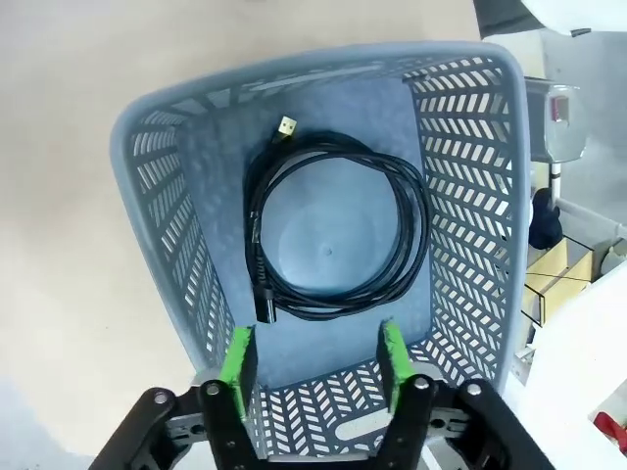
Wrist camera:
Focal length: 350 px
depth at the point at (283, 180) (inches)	11.0
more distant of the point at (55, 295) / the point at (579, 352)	point at (579, 352)
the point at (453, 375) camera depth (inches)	12.7
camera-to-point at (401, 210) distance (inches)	12.1
